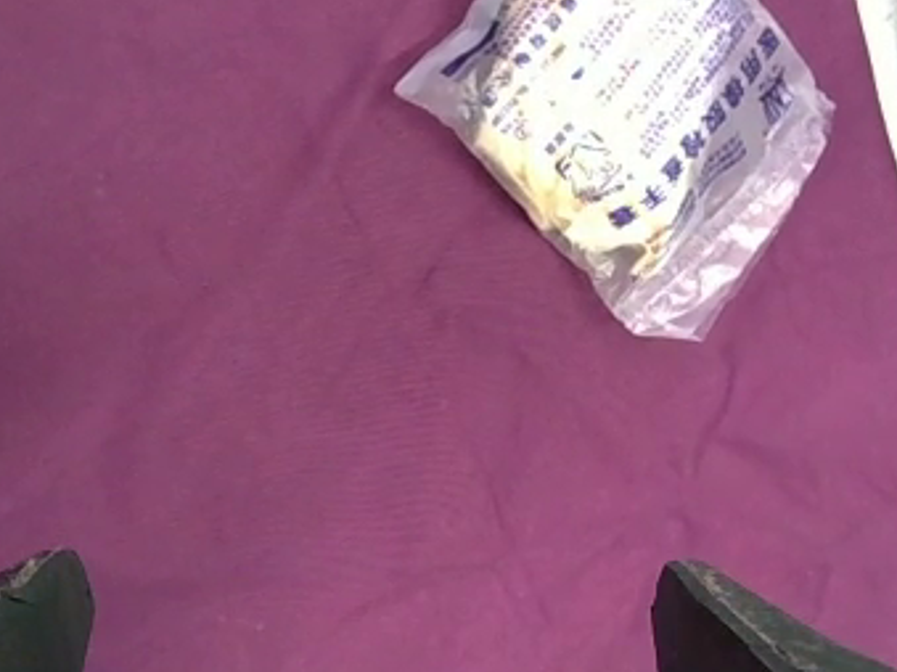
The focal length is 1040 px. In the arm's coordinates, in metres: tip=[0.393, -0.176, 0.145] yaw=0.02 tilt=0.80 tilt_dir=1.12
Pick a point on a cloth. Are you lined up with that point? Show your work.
Cloth: at (19, 218)
Spot straight below the gripper: (174, 447)
Error right in the picture ~ -0.034 m
Error up in the picture ~ 0.056 m
Picture right, in the arm's axes = (cos(yaw), sin(yaw)) = (cos(0.02), sin(0.02)) = (1.000, 0.020)
Picture up, in the arm's axes = (-sin(yaw), cos(yaw)) = (-0.020, 1.000)
Move = error right * picture right + error up * picture up = -0.034 * (1.000, 0.020) + 0.056 * (-0.020, 1.000) = (-0.035, 0.055) m
Target = tip + move = (0.393, -0.176) + (-0.035, 0.055) = (0.358, -0.121) m
Length of the move = sqrt((-0.035)**2 + 0.055**2) = 0.065 m
Lined up (within 0.02 m)? 0.065 >= 0.02, so no
